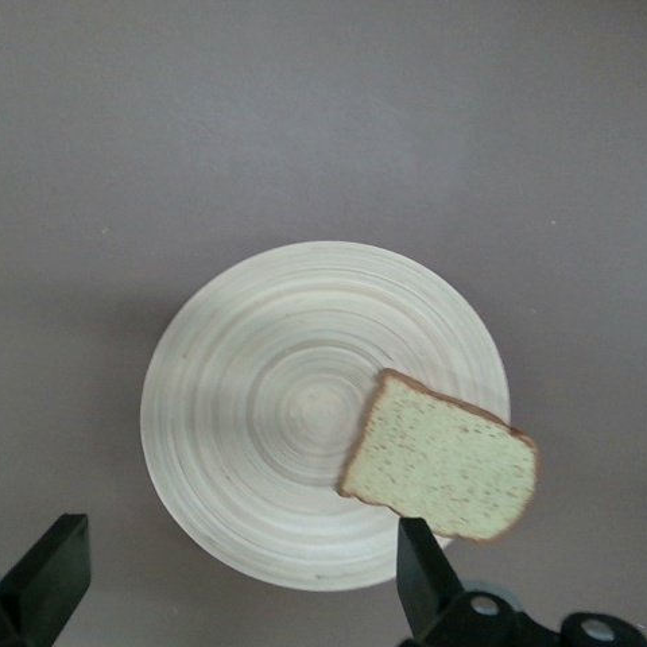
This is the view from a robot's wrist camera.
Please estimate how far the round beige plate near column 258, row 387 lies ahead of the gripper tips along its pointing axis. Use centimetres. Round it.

28

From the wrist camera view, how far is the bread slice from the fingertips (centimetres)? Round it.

30

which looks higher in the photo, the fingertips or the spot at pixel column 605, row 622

the fingertips

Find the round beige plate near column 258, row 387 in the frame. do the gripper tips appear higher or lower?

lower

